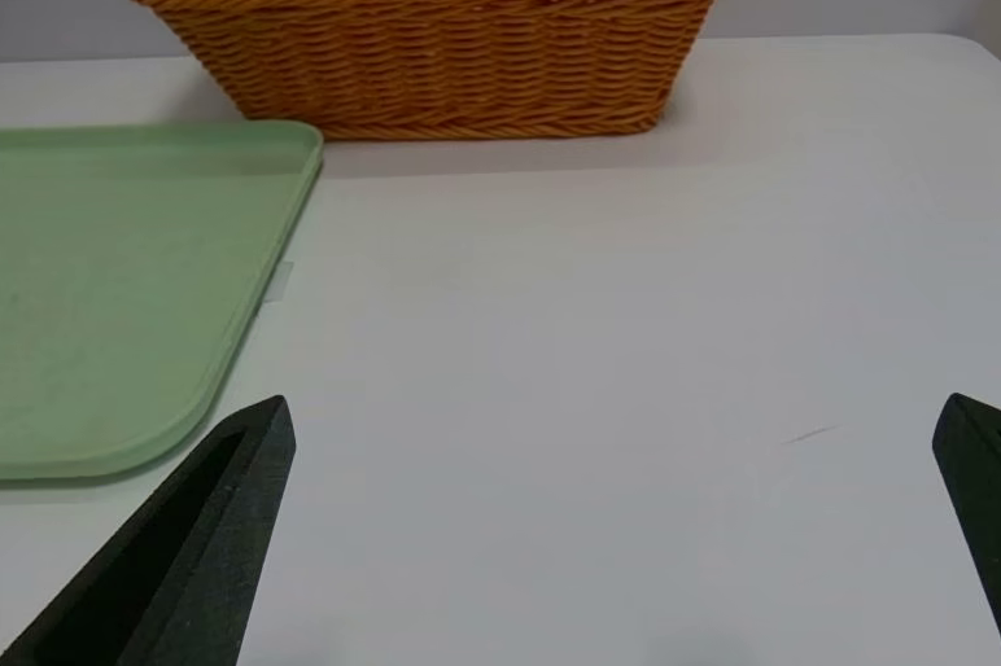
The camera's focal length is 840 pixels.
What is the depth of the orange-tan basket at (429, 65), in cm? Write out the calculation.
Physical size ~ 24.0 cm
Edges: (202, 64), (682, 64)
Apparent size = 682 - 202 = 480 px
Depth = focal length * physical size / apparent size = 840 * 24.0 / 480 = 42.0 cm
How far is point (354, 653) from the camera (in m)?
0.214
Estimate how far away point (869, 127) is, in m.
0.448
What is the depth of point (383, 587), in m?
0.229
